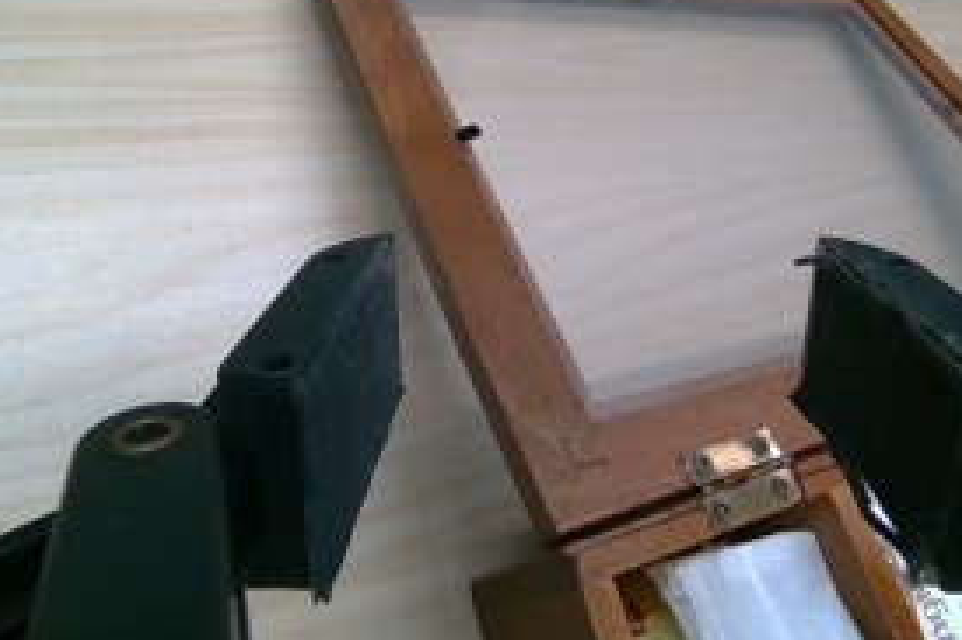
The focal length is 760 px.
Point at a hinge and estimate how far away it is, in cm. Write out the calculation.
Location: (739, 473)
Opposite edges: (728, 441), (757, 516)
Apparent size = sqrt((757 - 728)^2 + (516 - 441)^2) = 80 px
Real size ≈ 1.5 cm
Distance from the camera = focal length * real size / apparent size = 760 * 1.5 / 80 = 14.2 cm
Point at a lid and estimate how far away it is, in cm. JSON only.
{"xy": [659, 113], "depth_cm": 27.1}
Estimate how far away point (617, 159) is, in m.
0.251
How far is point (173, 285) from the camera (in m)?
0.173
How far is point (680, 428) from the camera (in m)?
0.153
